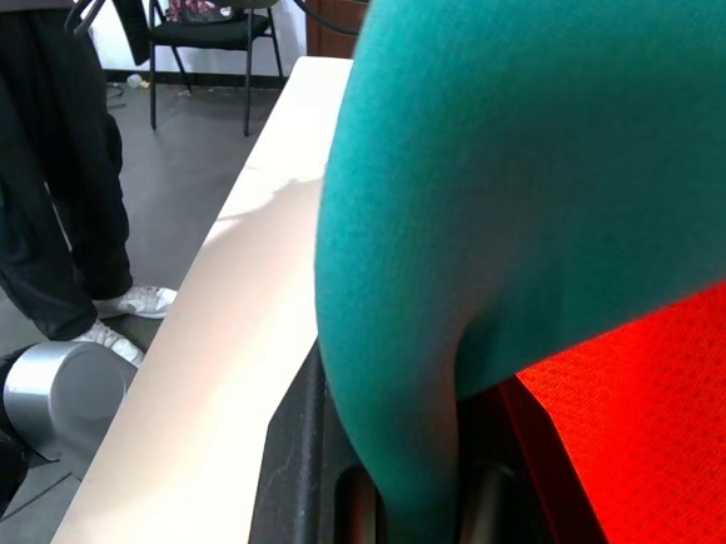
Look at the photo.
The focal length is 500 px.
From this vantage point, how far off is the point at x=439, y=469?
2.4 in
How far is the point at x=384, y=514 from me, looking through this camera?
2.5 in
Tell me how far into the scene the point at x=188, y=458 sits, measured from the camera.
10.7 in
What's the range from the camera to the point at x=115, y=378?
14.4 in
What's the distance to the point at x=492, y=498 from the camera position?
2.4 in
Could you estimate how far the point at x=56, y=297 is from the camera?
39.9 in
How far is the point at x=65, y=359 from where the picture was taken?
12.9 in
